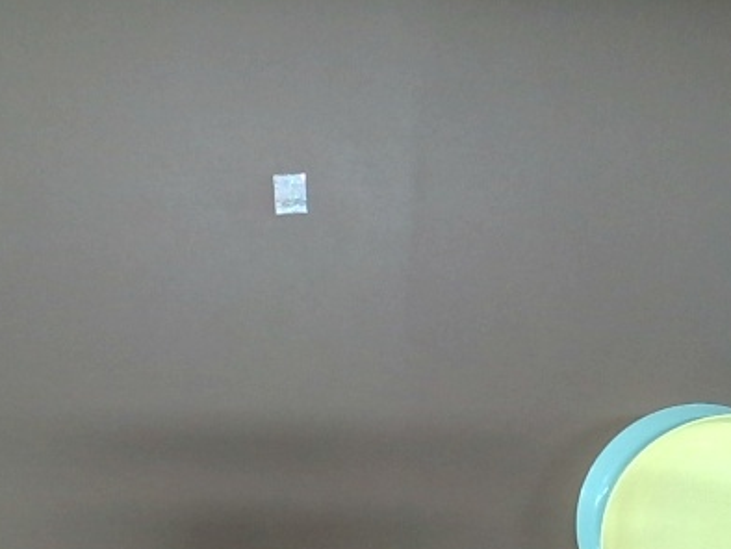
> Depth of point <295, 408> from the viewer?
About 54.1 centimeters
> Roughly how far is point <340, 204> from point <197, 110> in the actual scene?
About 12.8 centimeters
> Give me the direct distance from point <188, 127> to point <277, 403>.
About 21.8 centimeters
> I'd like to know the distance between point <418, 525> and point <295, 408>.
About 13.2 centimeters
